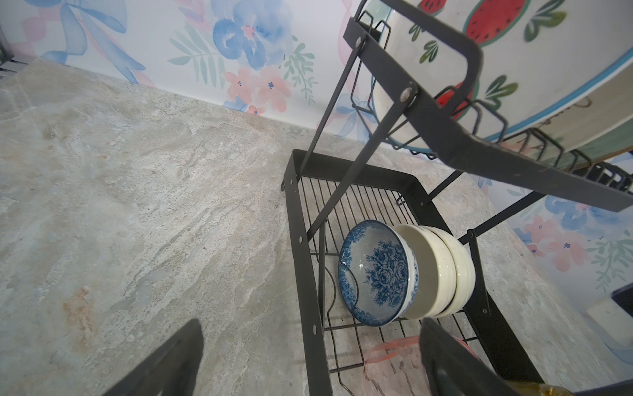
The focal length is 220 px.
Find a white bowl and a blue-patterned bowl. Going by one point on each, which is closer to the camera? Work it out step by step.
White bowl: at (434, 259), depth: about 25.3 cm
Blue-patterned bowl: at (376, 259), depth: about 31.8 cm
Comparison: 25.3 < 31.8
Closer to the camera: white bowl
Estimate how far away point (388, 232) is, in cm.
27.6
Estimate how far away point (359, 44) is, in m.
0.201
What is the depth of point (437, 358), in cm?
7.9
